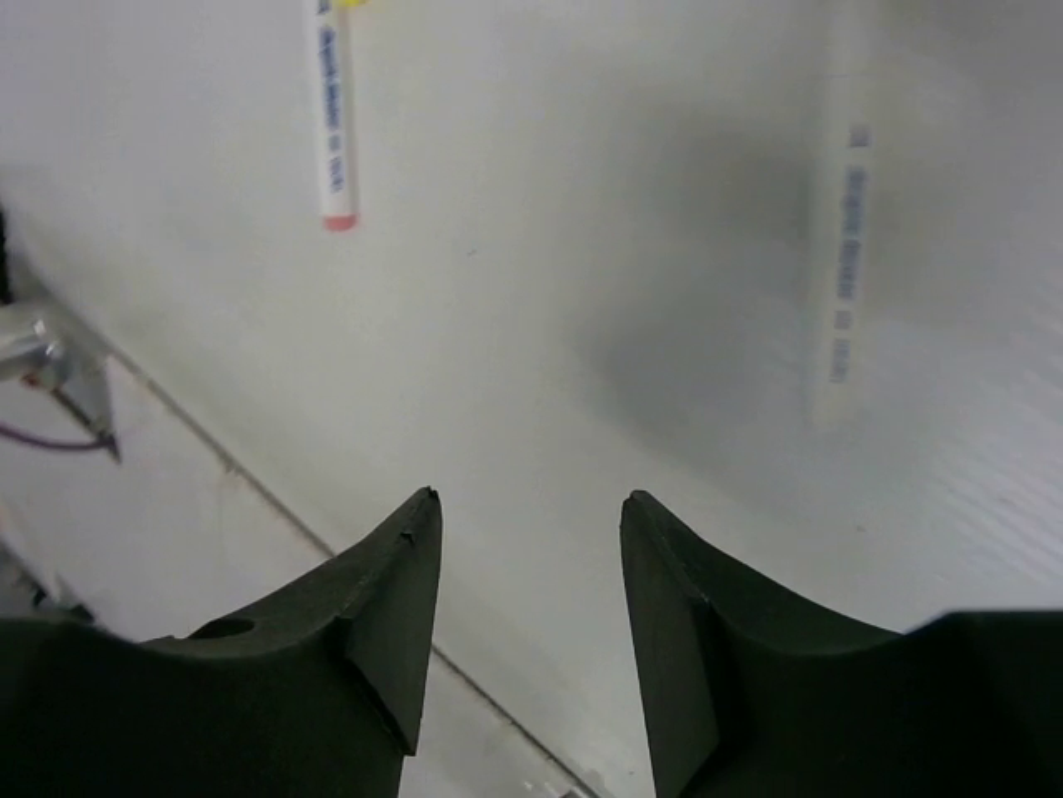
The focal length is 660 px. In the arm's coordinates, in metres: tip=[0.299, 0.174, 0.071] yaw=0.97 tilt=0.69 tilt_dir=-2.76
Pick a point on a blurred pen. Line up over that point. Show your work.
Blurred pen: pixel (842, 250)
Where the gripper would land: (683, 370)
Offset right in the picture ≈ 0.040 m
Offset up in the picture ≈ 0.044 m
Picture right, in the arm's axes = (cos(yaw), sin(yaw)) = (cos(0.97), sin(0.97)) = (0.565, 0.825)
Picture up, in the arm's axes = (-sin(yaw), cos(yaw)) = (-0.825, 0.565)
Move = offset right * picture right + offset up * picture up = 0.040 * (0.565, 0.825) + 0.044 * (-0.825, 0.565) = (-0.014, 0.058) m
Goal = tip + move = (0.299, 0.174) + (-0.014, 0.058) = (0.285, 0.232) m
Length of the move = sqrt((-0.014)^2 + 0.058^2) = 0.060 m
Already lined up (within 0.02 m)? 0.060 >= 0.02, so no
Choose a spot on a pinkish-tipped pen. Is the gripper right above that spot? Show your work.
Pinkish-tipped pen: pixel (333, 117)
Where the gripper would land: (683, 370)
Offset right in the picture ≈ -0.147 m
Offset up in the picture ≈ 0.070 m
Picture right, in the arm's axes = (cos(yaw), sin(yaw)) = (cos(0.97), sin(0.97)) = (0.565, 0.825)
Picture up, in the arm's axes = (-sin(yaw), cos(yaw)) = (-0.825, 0.565)
Move = offset right * picture right + offset up * picture up = -0.147 * (0.565, 0.825) + 0.070 * (-0.825, 0.565) = (-0.141, -0.082) m
Goal = tip + move = (0.299, 0.174) + (-0.141, -0.082) = (0.158, 0.092) m
Length of the move = sqrt((-0.141)^2 + (-0.082)^2) = 0.163 m
Lined up (within 0.02 m)? 0.163 >= 0.02, so no
